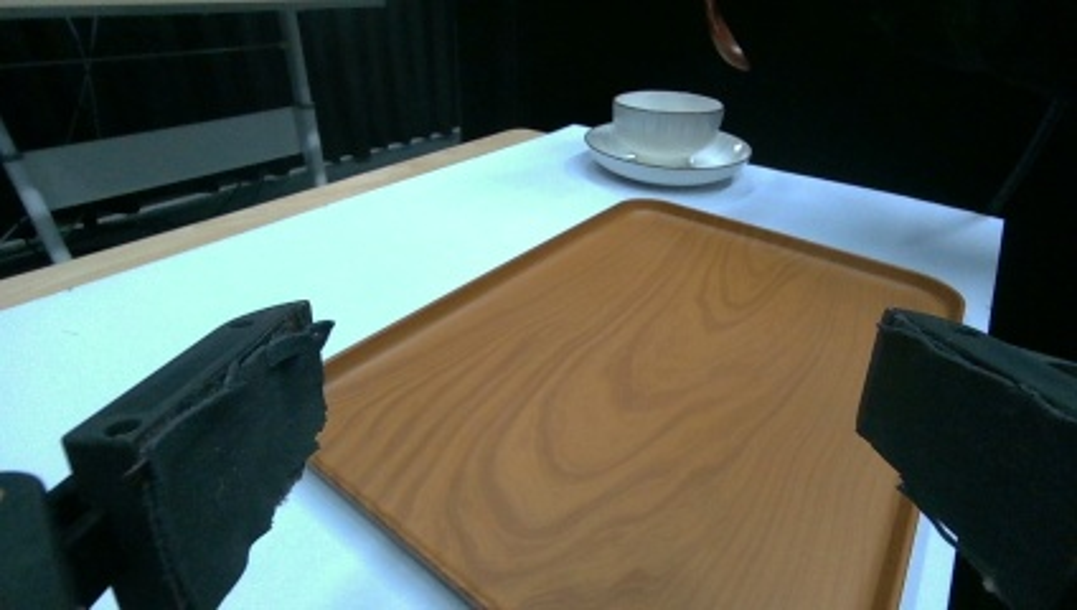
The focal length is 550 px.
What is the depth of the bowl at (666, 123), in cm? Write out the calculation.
Physical span: about 10.7 cm
Opposite edges: (613, 128), (717, 128)
Span in pixels = 717 - 613 = 104 px
Depth = focal length * physical span / span in pixels = 550 * 10.7 / 104 = 56.6 cm
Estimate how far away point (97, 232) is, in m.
1.860
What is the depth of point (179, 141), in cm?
157.7
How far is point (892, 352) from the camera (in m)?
0.082
